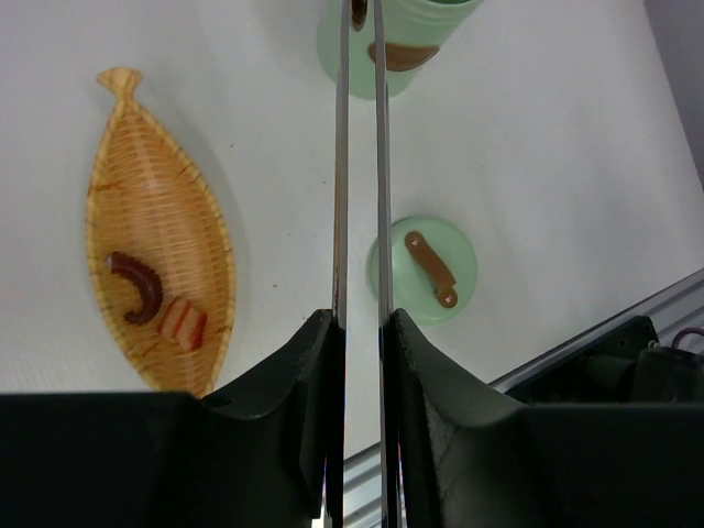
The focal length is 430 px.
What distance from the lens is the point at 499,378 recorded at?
0.454 metres

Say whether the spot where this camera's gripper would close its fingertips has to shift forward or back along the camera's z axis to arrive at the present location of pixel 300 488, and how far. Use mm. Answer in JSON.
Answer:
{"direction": "back", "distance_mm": 68}

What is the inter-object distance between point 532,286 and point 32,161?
48.2 cm

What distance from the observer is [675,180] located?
521 mm

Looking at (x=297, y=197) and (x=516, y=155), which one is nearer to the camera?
(x=297, y=197)

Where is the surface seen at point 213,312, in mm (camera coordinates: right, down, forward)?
(-121, 41, 360)

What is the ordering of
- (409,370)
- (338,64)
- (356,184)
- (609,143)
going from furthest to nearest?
1. (609,143)
2. (356,184)
3. (338,64)
4. (409,370)

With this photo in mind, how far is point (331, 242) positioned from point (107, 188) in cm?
19.1

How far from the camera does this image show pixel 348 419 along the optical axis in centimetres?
40.9

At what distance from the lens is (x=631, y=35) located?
506 mm

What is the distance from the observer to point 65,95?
1.156 ft

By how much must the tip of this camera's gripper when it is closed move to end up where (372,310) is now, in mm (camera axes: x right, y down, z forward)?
(13, 26, 268)

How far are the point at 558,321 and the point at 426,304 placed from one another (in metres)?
0.172

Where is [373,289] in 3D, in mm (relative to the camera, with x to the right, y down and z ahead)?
(15, 24, 417)

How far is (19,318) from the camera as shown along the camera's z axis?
0.341m

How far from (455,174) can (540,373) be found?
0.756 ft

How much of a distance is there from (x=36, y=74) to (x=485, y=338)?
0.470 meters

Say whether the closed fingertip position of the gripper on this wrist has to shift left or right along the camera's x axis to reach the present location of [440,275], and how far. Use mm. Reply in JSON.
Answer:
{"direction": "right", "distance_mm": 74}

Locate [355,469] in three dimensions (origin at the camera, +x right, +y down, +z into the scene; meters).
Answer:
(-0.002, 0.196, 0.410)

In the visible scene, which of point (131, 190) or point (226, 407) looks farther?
point (131, 190)

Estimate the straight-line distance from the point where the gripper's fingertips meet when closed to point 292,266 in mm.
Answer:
257

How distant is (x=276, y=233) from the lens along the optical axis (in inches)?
15.56

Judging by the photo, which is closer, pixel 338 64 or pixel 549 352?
pixel 338 64

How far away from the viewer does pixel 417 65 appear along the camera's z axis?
360mm

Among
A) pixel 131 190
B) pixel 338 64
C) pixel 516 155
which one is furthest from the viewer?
pixel 516 155

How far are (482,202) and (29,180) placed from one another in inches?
16.19

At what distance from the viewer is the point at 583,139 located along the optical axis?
19.12 inches
